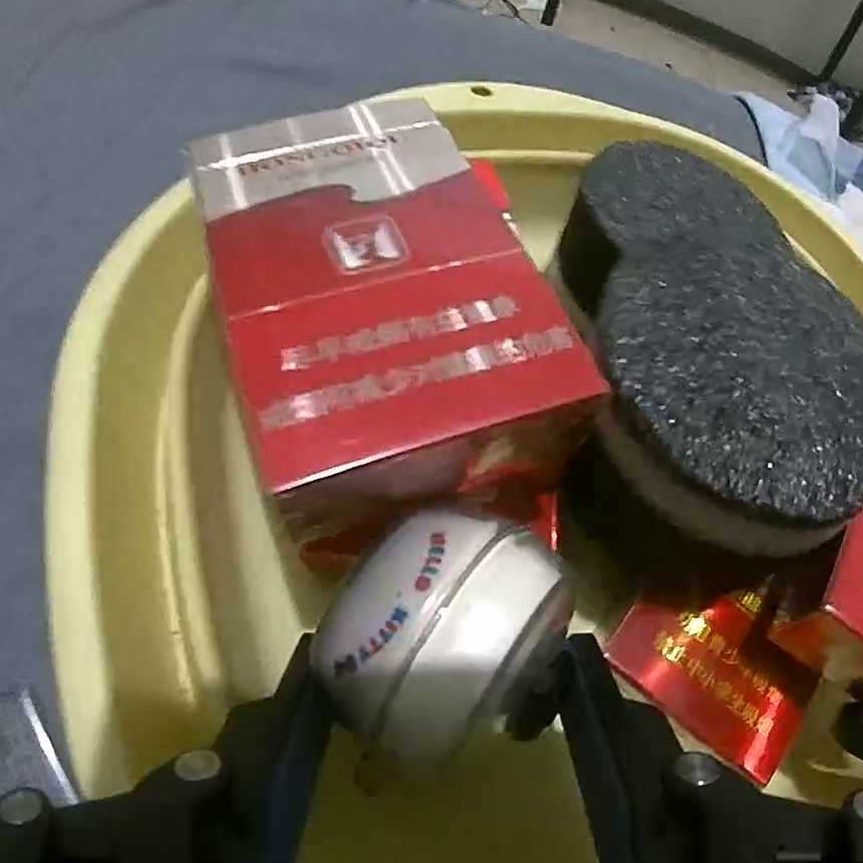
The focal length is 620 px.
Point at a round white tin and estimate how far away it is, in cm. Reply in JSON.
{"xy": [441, 637], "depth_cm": 9.5}
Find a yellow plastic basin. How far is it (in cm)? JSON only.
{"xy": [119, 457], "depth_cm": 12.0}
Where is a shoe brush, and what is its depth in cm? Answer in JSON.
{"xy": [742, 346], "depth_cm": 10.7}
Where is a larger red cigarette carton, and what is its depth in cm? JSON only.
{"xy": [390, 316], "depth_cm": 9.6}
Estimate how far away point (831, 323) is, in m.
0.109
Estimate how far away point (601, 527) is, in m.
0.130
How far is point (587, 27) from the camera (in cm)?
128.1
